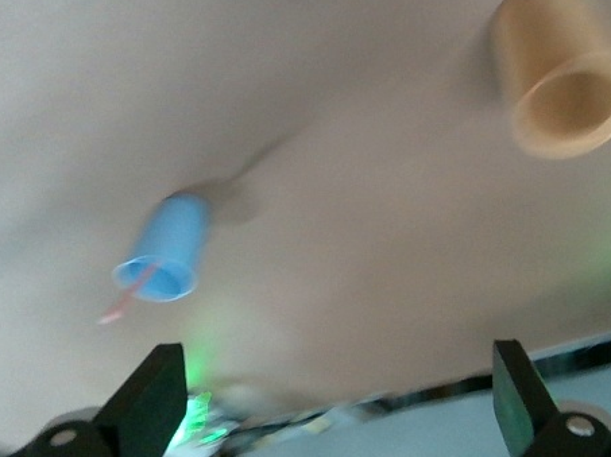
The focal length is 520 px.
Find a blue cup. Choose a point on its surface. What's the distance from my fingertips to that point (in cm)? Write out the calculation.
Where the fingertips would meet: pixel (341, 347), depth ≈ 16.4 cm
Blue cup: pixel (166, 248), depth ≈ 56.4 cm
Ahead = object depth − fingertip depth = 56.4 − 16.4 = 40.0 cm
Right of the fingertips ≈ -21.6 cm
Down from the fingertips ≈ 4.0 cm
Distance = √(ahead² + right² + down²) = √(40.0² + (-21.6)² + 4.0²) = 45.6 cm
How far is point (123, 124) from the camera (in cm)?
56.1
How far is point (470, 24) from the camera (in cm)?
46.0
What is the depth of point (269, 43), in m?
0.483
